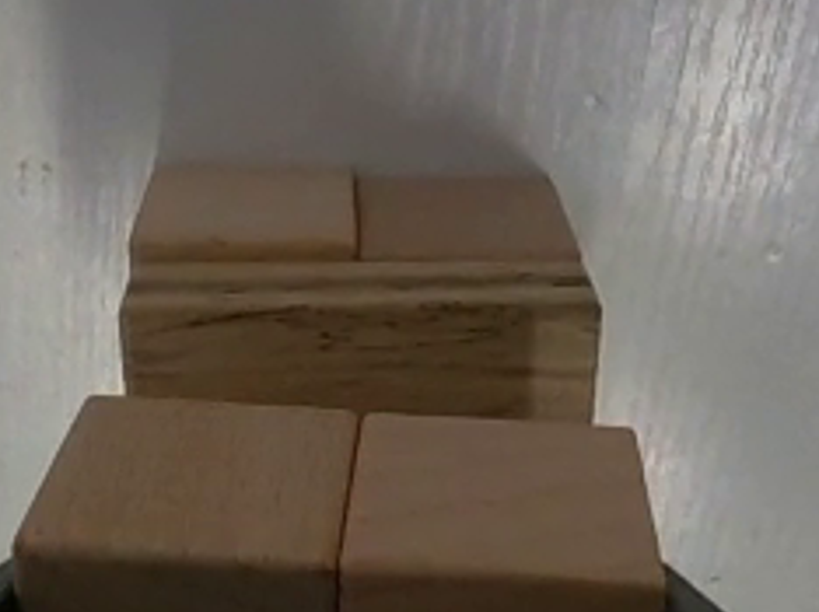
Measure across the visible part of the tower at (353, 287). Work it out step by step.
Physical span ≈ 5.8 cm
Edge pixels: (132, 277), (597, 299)
Span in the image = √((597 - 132)² + (299 - 277)²) = 466 px
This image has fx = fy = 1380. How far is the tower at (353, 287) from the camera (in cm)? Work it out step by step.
Distance from the camera = focal length × physical span / span in the image = 1380 × 5.8 / 466 = 17.2 cm
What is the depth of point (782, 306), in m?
0.217
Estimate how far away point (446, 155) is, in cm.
20.3
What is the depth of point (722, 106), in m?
0.200
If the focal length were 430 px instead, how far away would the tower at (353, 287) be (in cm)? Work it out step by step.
Distance from the camera = focal length × physical span / span in the image = 430 × 5.8 / 466 = 5.4 cm
